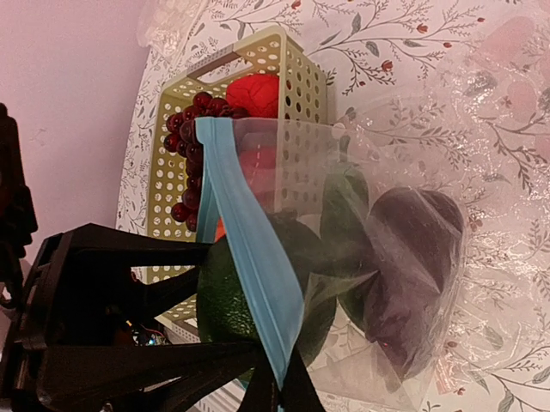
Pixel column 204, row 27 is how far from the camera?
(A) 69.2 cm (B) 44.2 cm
B
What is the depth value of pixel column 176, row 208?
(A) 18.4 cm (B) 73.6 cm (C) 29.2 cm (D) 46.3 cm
C
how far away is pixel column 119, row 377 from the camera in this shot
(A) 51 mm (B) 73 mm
B
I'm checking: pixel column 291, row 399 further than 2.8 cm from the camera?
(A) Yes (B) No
A
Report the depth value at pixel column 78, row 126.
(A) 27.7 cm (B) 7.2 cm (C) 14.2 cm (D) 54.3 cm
D
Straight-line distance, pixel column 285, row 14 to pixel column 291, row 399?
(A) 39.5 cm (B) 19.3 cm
A
